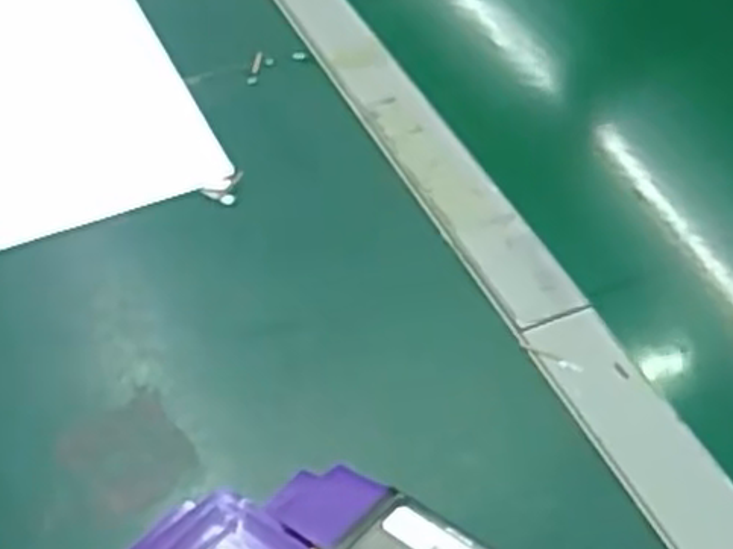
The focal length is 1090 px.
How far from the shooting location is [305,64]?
0.67m

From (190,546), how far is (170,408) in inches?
3.22

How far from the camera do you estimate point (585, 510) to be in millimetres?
442

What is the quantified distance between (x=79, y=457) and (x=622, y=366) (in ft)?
0.79

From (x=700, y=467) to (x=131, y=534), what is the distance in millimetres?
234

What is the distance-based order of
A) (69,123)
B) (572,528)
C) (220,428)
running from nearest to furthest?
(572,528)
(220,428)
(69,123)

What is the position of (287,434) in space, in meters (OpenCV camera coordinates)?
(-0.034, 0.070, 0.476)

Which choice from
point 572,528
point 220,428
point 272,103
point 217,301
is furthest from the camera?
point 272,103

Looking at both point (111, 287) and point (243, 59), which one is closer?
point (111, 287)

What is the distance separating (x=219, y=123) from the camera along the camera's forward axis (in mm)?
624

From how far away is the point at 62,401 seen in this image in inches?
19.39

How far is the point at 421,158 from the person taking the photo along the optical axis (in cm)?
59.7

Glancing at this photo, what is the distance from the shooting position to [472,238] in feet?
1.81

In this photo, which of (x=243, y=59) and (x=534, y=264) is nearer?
(x=534, y=264)

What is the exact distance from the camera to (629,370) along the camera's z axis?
48.2cm

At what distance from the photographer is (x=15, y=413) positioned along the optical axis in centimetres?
49.0

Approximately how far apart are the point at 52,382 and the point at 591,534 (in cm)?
24.7

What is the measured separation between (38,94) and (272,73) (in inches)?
9.55

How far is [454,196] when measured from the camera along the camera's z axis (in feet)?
1.89

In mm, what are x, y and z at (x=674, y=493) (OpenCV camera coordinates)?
(127, 91, 438)

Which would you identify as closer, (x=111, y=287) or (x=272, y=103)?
(x=111, y=287)

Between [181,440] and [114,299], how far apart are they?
0.09m

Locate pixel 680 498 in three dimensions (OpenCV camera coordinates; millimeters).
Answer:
(129, 92, 436)
